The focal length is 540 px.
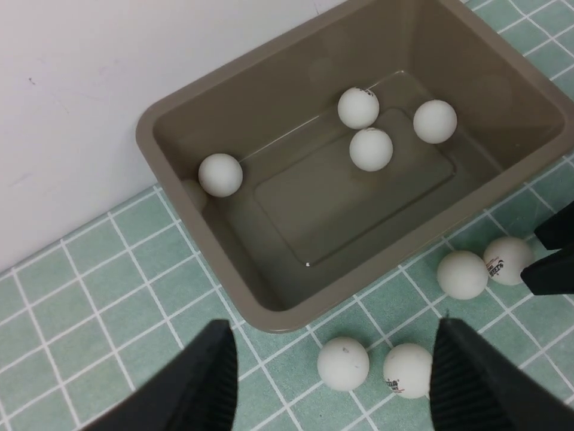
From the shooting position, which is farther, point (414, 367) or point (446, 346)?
point (414, 367)

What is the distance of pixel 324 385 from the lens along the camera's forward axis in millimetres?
428

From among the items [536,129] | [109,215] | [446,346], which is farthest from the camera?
[109,215]

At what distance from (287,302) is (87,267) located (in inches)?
7.28

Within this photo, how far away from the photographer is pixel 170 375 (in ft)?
0.298

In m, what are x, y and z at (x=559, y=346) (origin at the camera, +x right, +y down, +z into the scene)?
(0.219, 0.105, 0.421)

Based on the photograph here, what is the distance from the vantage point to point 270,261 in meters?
0.481

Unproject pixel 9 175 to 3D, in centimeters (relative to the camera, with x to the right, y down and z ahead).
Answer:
(-21.0, -3.0, 42.7)

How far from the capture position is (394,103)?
1.790 feet

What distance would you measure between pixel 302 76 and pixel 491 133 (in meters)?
0.182

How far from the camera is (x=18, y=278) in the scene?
0.502 meters

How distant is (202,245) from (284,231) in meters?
0.112

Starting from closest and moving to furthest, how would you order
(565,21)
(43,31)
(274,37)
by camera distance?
(43,31) < (274,37) < (565,21)

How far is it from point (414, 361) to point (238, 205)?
0.216m

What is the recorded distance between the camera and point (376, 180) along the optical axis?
0.506 m

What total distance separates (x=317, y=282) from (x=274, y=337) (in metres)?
0.059

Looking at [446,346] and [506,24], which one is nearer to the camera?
[446,346]

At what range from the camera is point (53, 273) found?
0.500m

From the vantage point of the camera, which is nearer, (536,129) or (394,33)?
(536,129)

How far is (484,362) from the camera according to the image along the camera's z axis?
92 mm

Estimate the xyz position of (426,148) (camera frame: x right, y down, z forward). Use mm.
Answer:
(135, -65, 517)

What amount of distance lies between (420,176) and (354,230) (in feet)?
0.273

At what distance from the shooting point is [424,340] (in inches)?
17.15
